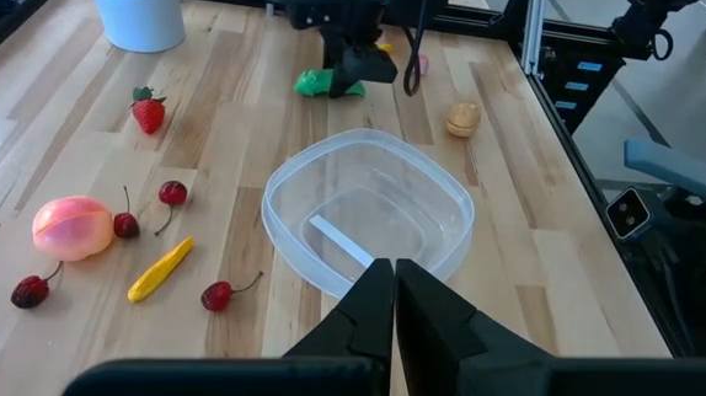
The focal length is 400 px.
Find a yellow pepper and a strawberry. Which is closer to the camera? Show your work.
Yellow pepper: at (148, 282), depth ≈ 31.8 cm
Strawberry: at (148, 108), depth ≈ 42.1 cm
Comparison: 31.8 < 42.1
Answer: yellow pepper
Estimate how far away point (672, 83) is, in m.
2.46
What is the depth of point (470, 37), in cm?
69.5
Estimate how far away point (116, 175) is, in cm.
39.3
